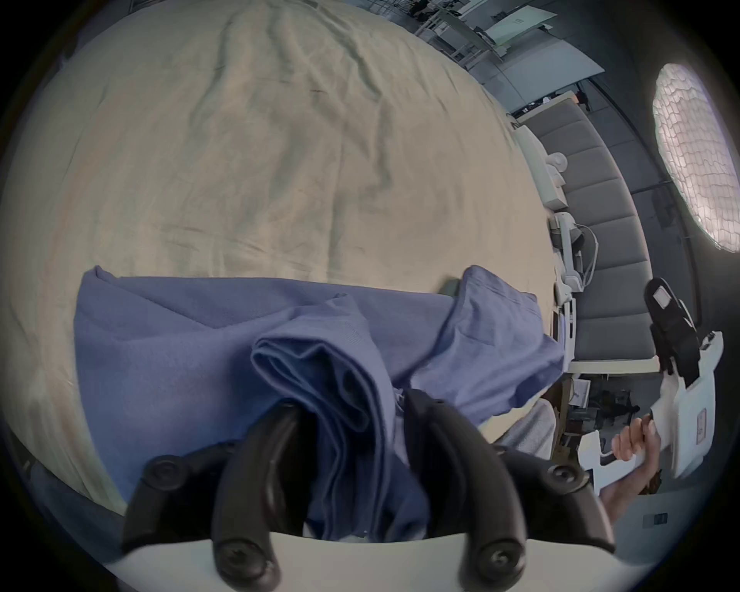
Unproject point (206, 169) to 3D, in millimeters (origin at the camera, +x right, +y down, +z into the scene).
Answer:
(-106, -83, 99)

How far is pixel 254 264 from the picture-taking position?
4.53 inches

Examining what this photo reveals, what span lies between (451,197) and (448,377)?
19.1 cm

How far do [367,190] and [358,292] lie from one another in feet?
0.278

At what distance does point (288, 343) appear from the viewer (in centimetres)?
9.1

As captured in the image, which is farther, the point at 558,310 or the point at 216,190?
the point at 558,310

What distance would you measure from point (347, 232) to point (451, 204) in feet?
0.464

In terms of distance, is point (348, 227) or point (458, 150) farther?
point (458, 150)

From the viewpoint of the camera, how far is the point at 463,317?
0.561ft

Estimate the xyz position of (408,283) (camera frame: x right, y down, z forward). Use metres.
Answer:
(0.031, -0.011, 0.173)

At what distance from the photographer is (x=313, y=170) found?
139 millimetres

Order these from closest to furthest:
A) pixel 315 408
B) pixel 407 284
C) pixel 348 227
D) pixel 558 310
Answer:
pixel 315 408, pixel 348 227, pixel 407 284, pixel 558 310

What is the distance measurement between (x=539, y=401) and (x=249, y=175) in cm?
54.7

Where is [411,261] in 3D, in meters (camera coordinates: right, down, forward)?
(0.034, -0.029, 0.177)

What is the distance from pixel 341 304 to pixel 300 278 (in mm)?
30

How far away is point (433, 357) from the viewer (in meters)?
0.159

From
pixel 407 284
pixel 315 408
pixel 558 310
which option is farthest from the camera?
pixel 558 310

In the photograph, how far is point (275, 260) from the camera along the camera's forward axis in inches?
4.81

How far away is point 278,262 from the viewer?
0.404 ft

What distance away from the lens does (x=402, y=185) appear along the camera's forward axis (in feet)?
0.603

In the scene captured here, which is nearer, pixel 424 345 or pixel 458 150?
pixel 424 345

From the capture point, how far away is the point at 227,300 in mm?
104
